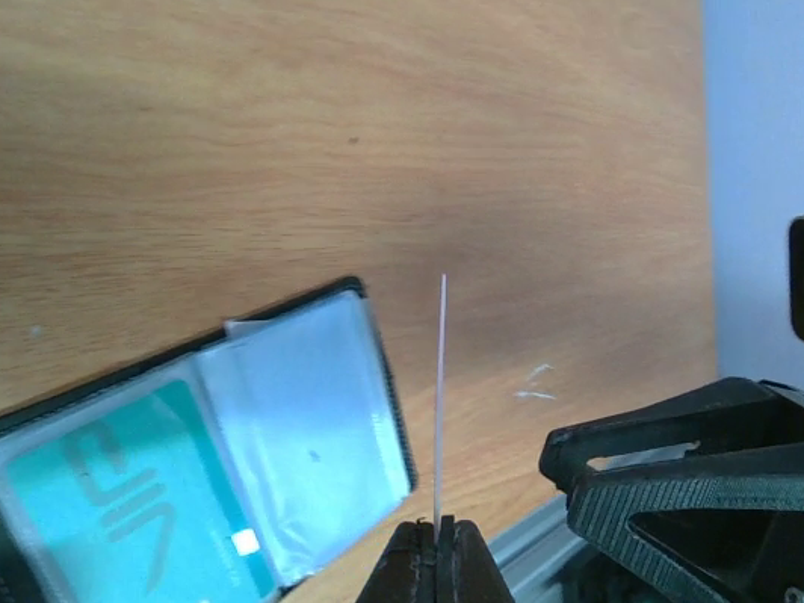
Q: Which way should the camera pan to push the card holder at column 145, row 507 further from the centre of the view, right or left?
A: right
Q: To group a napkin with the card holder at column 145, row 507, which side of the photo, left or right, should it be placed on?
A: left
